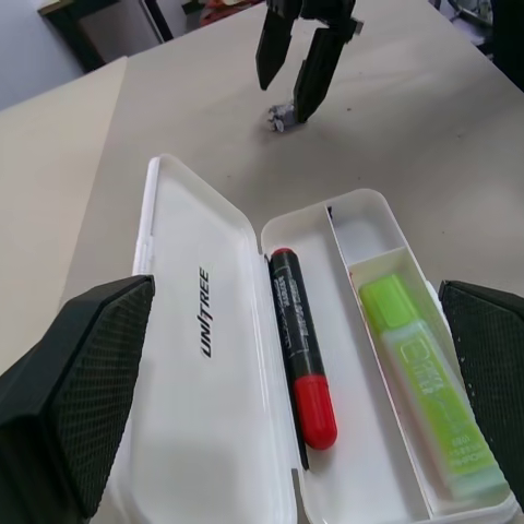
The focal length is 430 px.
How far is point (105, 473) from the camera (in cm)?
7.3
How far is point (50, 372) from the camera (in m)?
0.060
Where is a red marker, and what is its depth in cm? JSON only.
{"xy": [301, 349], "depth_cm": 21.6}
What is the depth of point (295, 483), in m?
0.191
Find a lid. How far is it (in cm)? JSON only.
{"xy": [192, 360], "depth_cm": 16.4}
